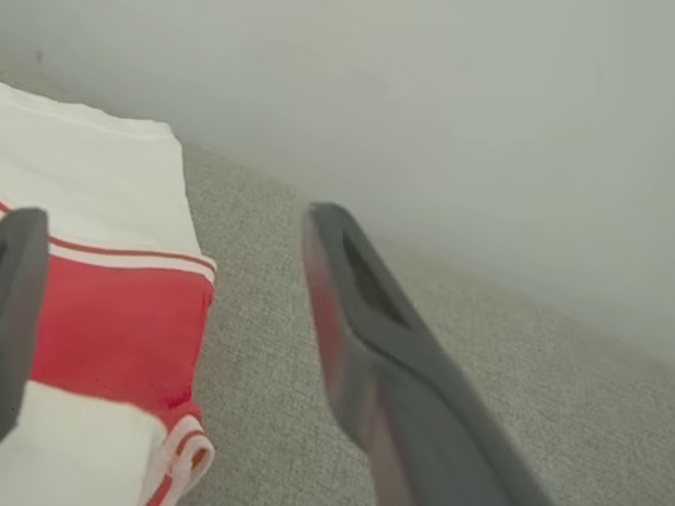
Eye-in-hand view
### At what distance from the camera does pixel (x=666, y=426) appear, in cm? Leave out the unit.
34.1

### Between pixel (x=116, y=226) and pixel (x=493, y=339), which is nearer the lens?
pixel (x=116, y=226)

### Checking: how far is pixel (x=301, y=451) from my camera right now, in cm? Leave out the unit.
23.4

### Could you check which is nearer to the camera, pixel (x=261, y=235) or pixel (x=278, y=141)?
pixel (x=261, y=235)

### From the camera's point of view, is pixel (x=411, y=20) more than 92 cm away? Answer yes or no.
No.

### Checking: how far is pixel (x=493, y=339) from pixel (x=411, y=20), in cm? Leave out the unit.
18.6

